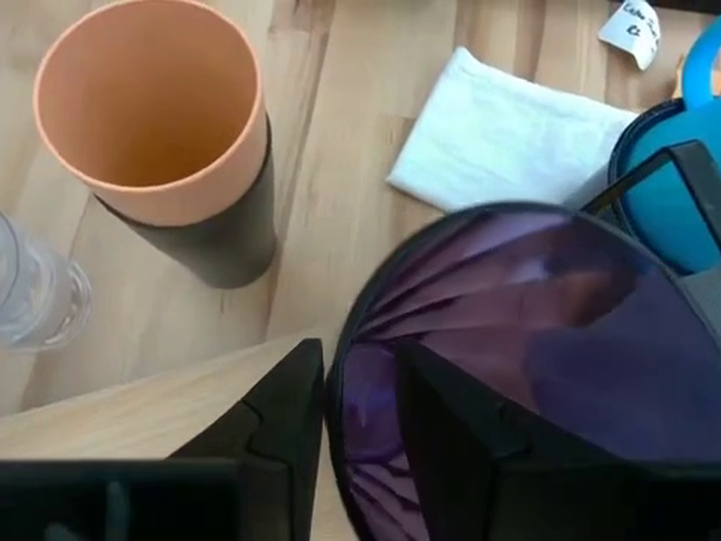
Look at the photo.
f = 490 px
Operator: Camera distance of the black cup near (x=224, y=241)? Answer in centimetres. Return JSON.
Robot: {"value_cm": 21.6}
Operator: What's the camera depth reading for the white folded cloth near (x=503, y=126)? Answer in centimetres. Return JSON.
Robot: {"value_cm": 35.0}
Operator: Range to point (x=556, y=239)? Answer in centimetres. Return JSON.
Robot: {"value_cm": 12.3}
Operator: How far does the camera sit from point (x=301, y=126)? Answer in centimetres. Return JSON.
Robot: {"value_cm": 34.4}
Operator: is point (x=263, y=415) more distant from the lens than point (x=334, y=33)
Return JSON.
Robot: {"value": false}
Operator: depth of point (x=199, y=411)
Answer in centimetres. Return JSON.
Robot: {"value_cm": 24.6}
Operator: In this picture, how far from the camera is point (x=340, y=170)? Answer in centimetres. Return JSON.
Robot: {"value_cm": 33.7}
